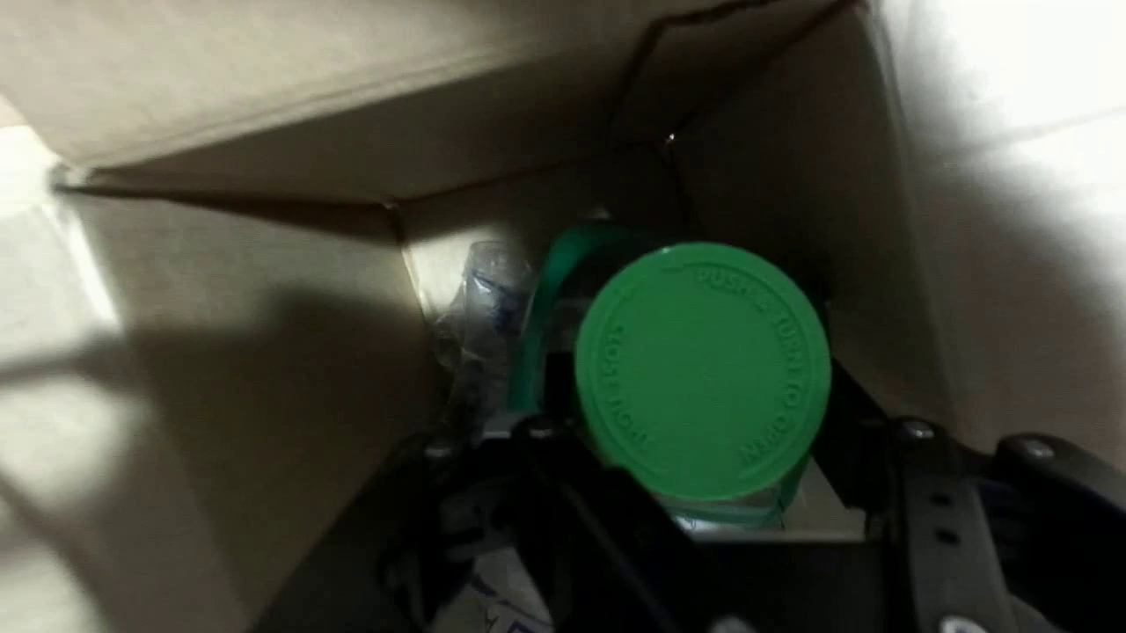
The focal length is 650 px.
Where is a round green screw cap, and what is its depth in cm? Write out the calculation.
Position in the image: (701, 348)
Edges: (702, 243), (702, 499)
Apparent span = 499 − 243 = 256 px
True span ≈ 5.6 cm
Distance from the camera = focal length × true span ÷ apparent span = 650 × 5.6 ÷ 256 = 14.2 cm
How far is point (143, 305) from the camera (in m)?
0.148
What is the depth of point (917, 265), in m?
0.142
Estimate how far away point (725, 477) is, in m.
0.142
